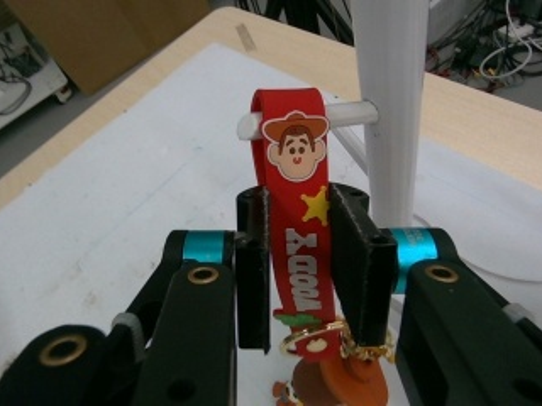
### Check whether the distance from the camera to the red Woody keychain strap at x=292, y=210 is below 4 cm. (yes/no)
no

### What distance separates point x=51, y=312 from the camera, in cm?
28.5 cm

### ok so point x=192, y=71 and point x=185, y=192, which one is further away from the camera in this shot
point x=192, y=71

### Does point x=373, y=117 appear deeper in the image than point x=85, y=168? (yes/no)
no

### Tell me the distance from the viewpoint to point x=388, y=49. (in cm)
10.3 cm

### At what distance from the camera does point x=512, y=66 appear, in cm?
109.4 cm

